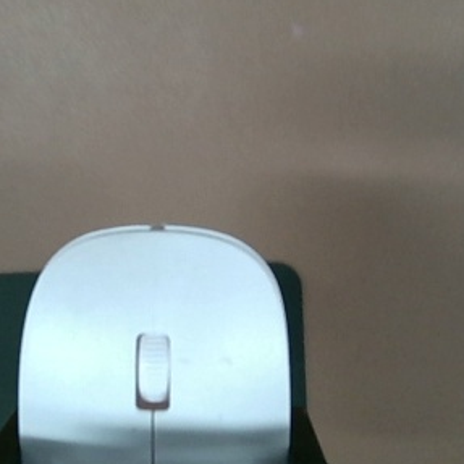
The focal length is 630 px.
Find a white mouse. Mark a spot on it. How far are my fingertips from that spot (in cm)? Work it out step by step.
Where the fingertips would meet: at (159, 457), depth ≈ 16.4 cm
White mouse: at (156, 374), depth ≈ 12.5 cm
Ahead = object depth - fingertip depth = 12.5 - 16.4 = -3.9 cm
Right of the fingertips ≈ 0.2 cm
Down from the fingertips ≈ -3.2 cm
Total distance = sqrt(ahead^2 + right^2 + down^2) = sqrt((-3.9)^2 + 0.2^2 + (-3.2)^2) = 5.0 cm
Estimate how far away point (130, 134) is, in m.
0.265
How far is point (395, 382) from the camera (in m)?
0.277
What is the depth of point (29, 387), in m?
0.126
